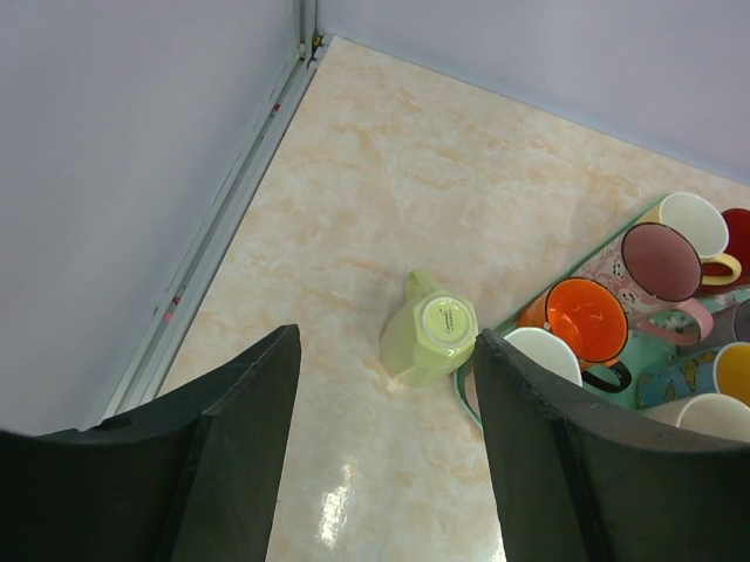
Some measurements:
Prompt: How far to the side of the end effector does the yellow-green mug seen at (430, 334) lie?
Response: right 40 mm

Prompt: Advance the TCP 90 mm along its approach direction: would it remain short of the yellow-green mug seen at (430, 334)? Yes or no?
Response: yes

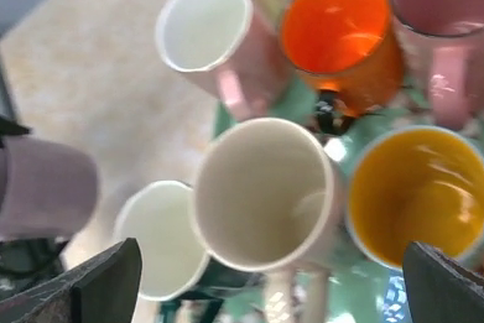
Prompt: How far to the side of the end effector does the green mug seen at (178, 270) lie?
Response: left 74 mm

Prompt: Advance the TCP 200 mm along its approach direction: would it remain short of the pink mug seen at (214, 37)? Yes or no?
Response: yes

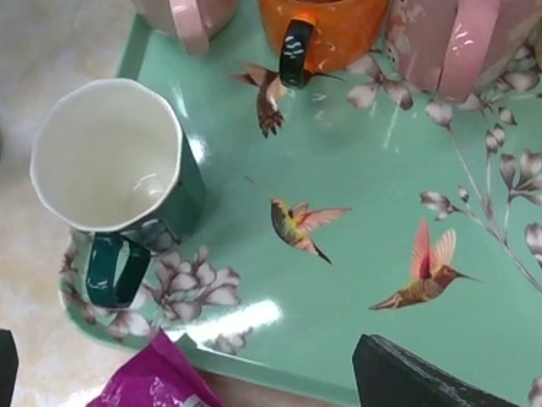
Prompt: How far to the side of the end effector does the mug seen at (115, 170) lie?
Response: left 50 mm

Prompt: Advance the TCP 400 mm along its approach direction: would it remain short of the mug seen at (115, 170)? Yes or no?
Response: no

